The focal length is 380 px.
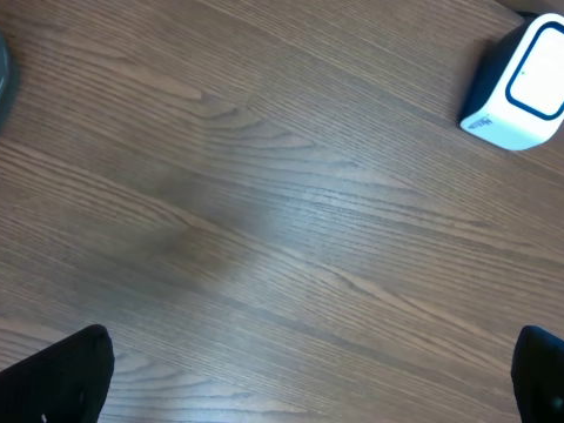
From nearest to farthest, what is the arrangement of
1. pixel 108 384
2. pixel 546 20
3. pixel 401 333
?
pixel 108 384, pixel 546 20, pixel 401 333

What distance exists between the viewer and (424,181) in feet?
1.45

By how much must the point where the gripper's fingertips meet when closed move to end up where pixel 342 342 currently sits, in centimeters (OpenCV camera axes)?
(6.5, 11.7, 34.0)

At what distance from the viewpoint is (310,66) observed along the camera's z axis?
0.42 meters

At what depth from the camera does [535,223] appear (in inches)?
18.19

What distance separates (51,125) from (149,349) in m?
0.25

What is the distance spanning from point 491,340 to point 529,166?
22.4 centimetres

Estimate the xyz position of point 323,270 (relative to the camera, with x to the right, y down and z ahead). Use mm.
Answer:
(48, 67, 430)

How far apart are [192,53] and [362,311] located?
34.0 centimetres

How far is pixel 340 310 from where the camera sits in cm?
43.4

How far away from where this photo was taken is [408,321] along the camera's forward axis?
0.44 m

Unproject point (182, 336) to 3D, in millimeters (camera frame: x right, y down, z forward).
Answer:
(-105, 134, 414)

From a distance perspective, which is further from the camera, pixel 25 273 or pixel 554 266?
pixel 554 266

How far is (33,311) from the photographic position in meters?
0.40

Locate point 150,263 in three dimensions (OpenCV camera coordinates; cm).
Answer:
(-13.6, 5.5, 40.8)

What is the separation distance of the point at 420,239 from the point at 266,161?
7.96 inches

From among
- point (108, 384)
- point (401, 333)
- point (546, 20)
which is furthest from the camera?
point (401, 333)

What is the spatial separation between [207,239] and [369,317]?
0.675 feet

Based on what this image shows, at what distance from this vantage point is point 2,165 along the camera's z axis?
389mm

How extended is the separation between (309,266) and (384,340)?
12.8 cm

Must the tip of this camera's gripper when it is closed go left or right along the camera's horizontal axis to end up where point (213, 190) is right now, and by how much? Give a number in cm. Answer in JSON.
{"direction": "left", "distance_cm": 7.8}

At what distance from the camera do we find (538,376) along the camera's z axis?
0.07 m

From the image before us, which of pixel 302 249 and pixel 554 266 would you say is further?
pixel 554 266

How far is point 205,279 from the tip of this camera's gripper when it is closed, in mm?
334

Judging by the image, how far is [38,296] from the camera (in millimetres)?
397

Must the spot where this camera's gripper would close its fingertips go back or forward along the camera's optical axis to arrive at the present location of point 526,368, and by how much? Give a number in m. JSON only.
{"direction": "back", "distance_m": 0.017}
